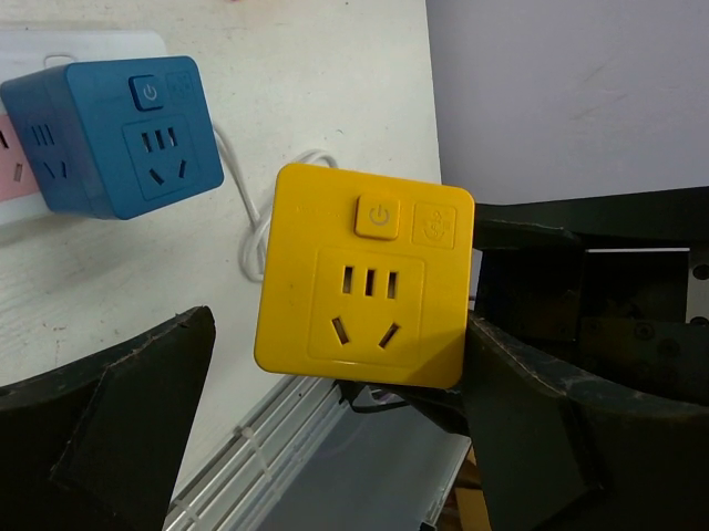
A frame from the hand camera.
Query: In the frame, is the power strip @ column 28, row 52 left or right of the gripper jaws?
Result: left
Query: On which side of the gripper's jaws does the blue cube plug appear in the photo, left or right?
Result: left
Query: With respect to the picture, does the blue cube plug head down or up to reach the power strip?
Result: up
